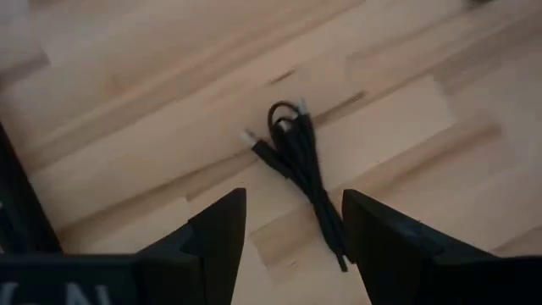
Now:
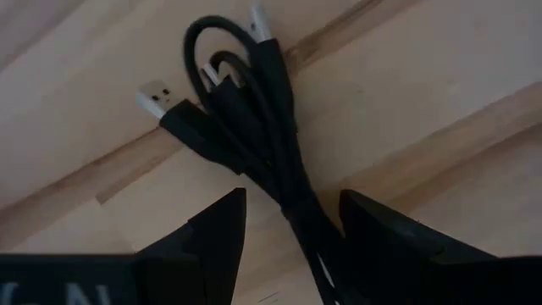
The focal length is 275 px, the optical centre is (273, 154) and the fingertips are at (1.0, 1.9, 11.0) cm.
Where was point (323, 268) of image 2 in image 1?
[335, 238]
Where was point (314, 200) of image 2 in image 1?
[327, 196]
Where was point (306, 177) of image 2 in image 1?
[321, 182]
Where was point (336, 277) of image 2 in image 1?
[344, 246]
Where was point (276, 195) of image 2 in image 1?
[308, 192]
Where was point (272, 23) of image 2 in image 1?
[308, 105]
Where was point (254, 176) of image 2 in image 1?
[295, 179]
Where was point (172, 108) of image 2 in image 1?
[258, 141]
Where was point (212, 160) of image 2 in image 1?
[274, 169]
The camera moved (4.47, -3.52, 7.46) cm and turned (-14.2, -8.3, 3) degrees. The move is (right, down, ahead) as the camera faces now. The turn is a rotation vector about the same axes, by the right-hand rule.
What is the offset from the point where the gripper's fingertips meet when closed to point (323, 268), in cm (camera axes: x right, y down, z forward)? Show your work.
In image 1: (335, 238)
Lens distortion: small
Without the rotation = (335, 238) rotated by (14.2, 8.3, -3) degrees = (378, 165)
Parallax in y = 165 - 268 = -103 px
Pixels from centre = 165 - 154 = 11 px
Depth = (focal length · move down - pixels from centre · move ahead) / parallax = (275 · (-3.52) - 11 · 7.46) / (-103) = (-968 - 82.06) / (-103) = -1050.06 / (-103) = 10.2 cm
Right of the camera = (x - centre x) · depth / focal length = (323 - 273) · 10.2 / 275 = 1.9 cm
Down from the camera = (y - centre y) · depth / focal length = (268 - 154) · 10.2 / 275 = 4.2 cm
From the fingertips = (right, down, depth) - fingertips = (1.9, 4.2, 10.2) - (1.0, 1.9, 11.0) = (0.9, 2.3, -0.8) cm
Between the fingers? no
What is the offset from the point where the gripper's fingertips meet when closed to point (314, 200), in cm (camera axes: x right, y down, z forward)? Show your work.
In image 1: (327, 196)
Lens distortion: small
Without the rotation = (327, 196) rotated by (14.2, 8.3, -3) degrees = (370, 124)
Parallax in y = 124 - 200 = -76 px
Pixels from centre = 124 - 154 = -30 px
Depth = (focal length · move down - pixels from centre · move ahead) / parallax = (275 · (-3.52) - (-30) · 7.46) / (-76) = (-968 - (-223.8)) / (-76) = -744.2 / (-76) = 9.8 cm
Right of the camera = (x - centre x) · depth / focal length = (314 - 273) · 9.8 / 275 = 1.5 cm
Down from the camera = (y - centre y) · depth / focal length = (200 - 154) · 9.8 / 275 = 1.6 cm
From the fingertips = (right, down, depth) - fingertips = (1.5, 1.6, 9.8) - (1.0, 1.9, 11.0) = (0.5, -0.3, -1.2) cm
Between the fingers? yes
